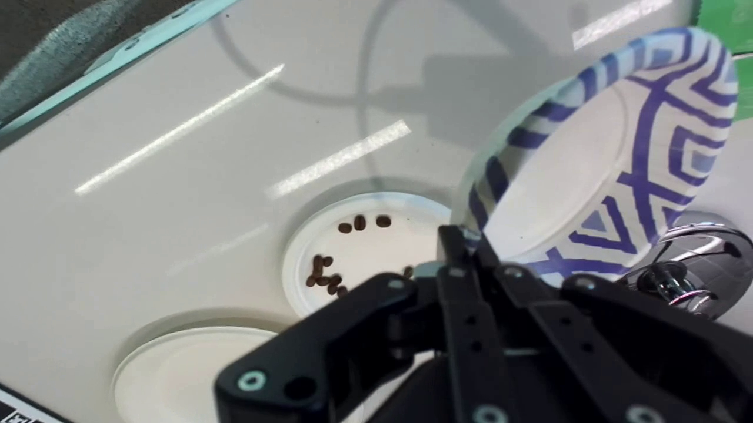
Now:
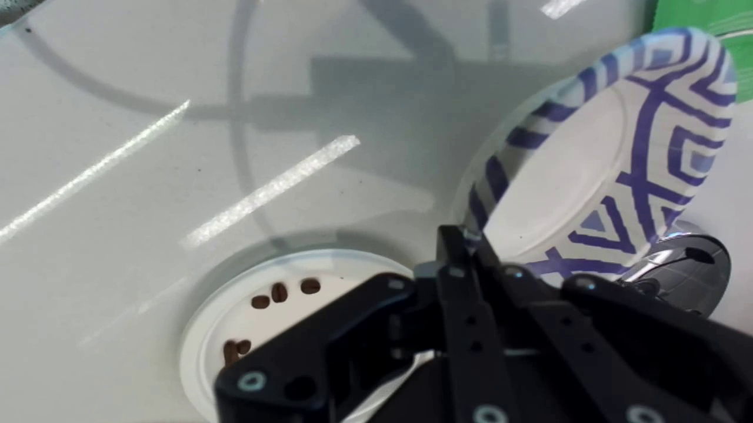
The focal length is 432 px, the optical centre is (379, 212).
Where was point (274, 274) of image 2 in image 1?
[359, 207]
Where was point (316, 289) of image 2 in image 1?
[387, 224]
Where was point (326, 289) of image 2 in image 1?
[394, 226]
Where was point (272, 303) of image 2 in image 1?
[353, 230]
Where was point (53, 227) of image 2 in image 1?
[215, 149]
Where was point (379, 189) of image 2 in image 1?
[448, 152]
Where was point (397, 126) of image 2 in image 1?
[470, 103]
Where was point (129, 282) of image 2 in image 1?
[257, 198]
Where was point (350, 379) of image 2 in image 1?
on the gripper
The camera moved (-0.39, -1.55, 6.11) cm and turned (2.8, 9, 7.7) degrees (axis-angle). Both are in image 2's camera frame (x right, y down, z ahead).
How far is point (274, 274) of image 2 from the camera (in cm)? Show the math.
Match in image 1: (359, 207)
Lens distortion: small
Corrected for the turn = (359, 207) rotated by (-2.8, -9, -7.7) degrees = (291, 236)
Parallax in y = 236 - 274 = -38 px
Pixels from centre = 236 - 212 = 24 px
Depth = (focal length * move down - pixels from centre * move ahead) / parallax = (432 * (-1.55) - 24 * 6.11) / (-38) = (-669.6 - 146.64) / (-38) = -816.24 / (-38) = 21.5 cm
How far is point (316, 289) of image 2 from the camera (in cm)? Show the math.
Match in image 1: (387, 224)
Lens distortion: small
Corrected for the turn = (387, 224) rotated by (-2.8, -9, -7.7) degrees = (322, 249)
Parallax in y = 249 - 289 = -40 px
Pixels from centre = 249 - 212 = 37 px
Depth = (focal length * move down - pixels from centre * move ahead) / parallax = (432 * (-1.55) - 37 * 6.11) / (-40) = (-669.6 - 226.07) / (-40) = -895.67 / (-40) = 22.4 cm
